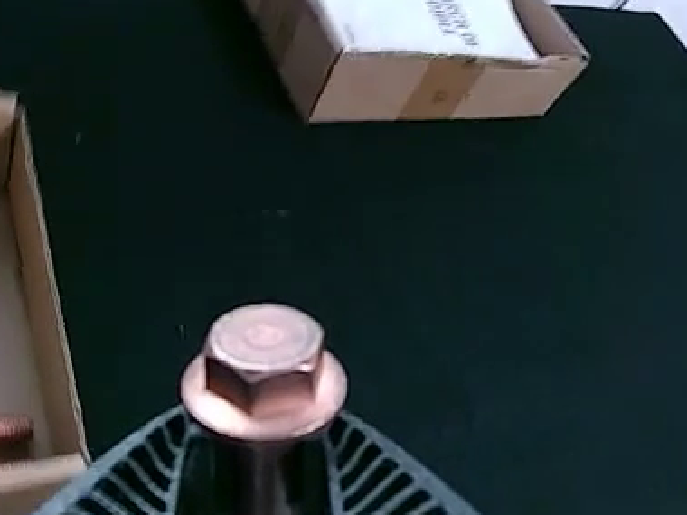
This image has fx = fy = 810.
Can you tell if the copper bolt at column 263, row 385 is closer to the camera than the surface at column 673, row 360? Yes
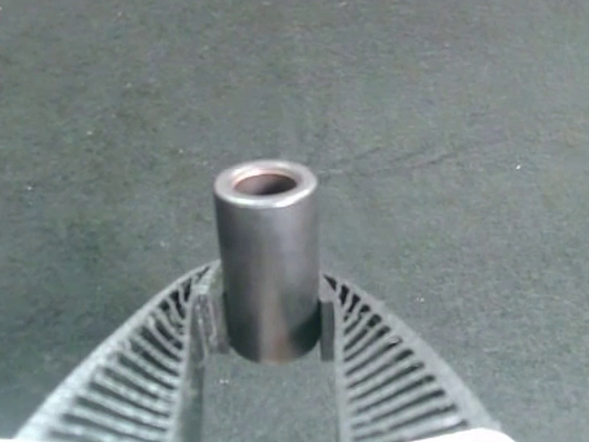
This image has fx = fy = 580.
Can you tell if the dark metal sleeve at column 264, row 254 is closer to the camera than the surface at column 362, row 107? Yes
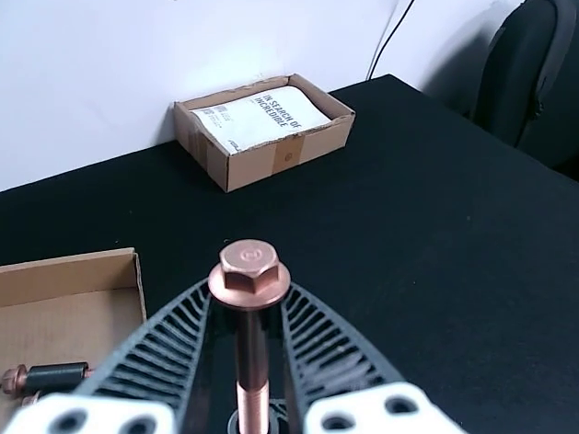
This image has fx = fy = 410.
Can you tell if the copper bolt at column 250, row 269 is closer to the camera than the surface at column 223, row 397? Yes
